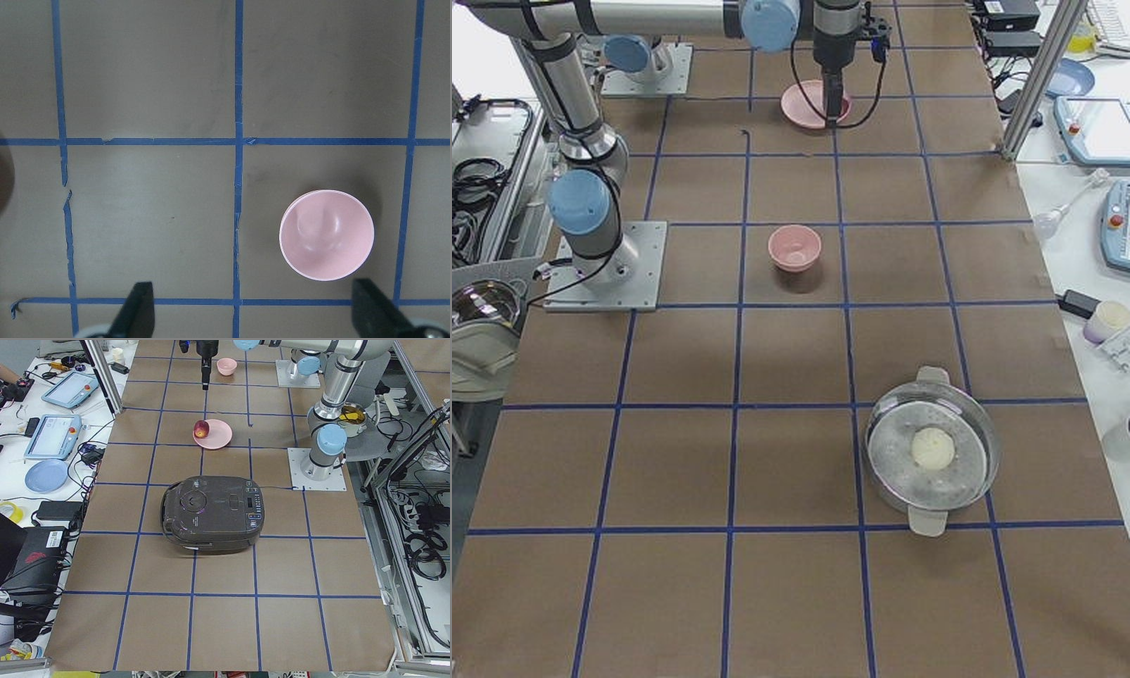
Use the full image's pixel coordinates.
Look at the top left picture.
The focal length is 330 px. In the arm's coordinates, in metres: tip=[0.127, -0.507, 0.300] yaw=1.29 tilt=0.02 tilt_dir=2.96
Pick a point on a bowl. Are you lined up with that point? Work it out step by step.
Bowl: pixel (327, 234)
Spot straight below the gripper: (237, 193)
Gap right in the image ≈ 0.127 m
Gap up in the image ≈ -0.063 m
Image right, in the arm's axes = (cos(yaw), sin(yaw)) = (cos(1.29), sin(1.29)) = (0.277, 0.961)
Image up, in the arm's axes = (-sin(yaw), cos(yaw)) = (-0.961, 0.277)
Move = gap right × image right + gap up × image up = 0.127 × (0.277, 0.961) + (-0.063) × (-0.961, 0.277) = (0.096, 0.105) m
Goal = tip + move = (0.127, -0.507) + (0.096, 0.105) = (0.223, -0.402) m
Distance to move = √(0.096² + 0.105²) = 0.142 m
Lined up (within 0.02 m)? 0.142 ≥ 0.02, so no
